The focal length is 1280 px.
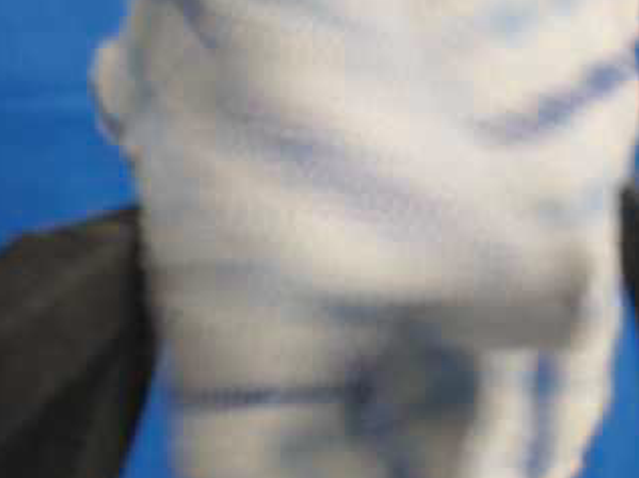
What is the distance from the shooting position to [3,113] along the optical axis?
0.58 m

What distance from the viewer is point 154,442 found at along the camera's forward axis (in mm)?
537

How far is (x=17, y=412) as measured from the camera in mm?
117

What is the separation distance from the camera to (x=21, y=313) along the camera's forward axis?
0.12m

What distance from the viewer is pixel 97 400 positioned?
0.463ft

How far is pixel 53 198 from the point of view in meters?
0.56
